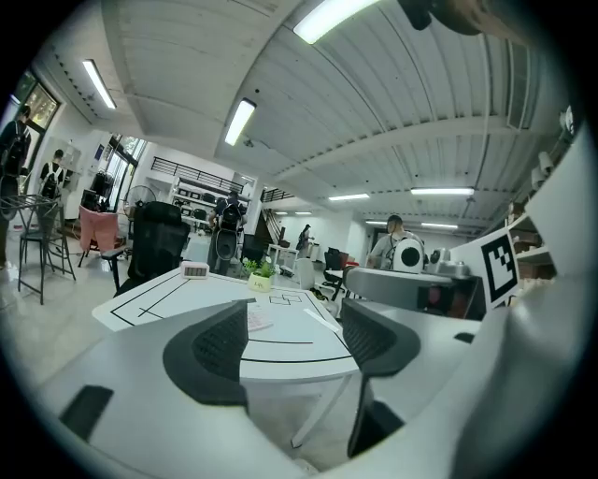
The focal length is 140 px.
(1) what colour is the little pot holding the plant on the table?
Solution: The pot is pale yellow.
(2) Can you tell if the point at <316, 196> is more than 2 m away from the camera? True or false?
Solution: True.
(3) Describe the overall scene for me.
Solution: It's a fisheye view from a gripper, with its two dark-padded fingers in front of a white table marked with black lines. A small potted plant and a small boxy item sit on the table. Behind it is a busy workshop-like room with chairs, shelves, several people and strip lights on a ribbed ceiling.
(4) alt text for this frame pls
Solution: Gripper facing a white table in a busy workspace
(5) Find out if the point at <398, 124> is farther than 0.7 m from the camera
True or false?
Solution: True.
(6) Tell me how far into the scene the spot at <259, 319> sits, measured from the camera. [metres] Digits only.
Solution: 0.42
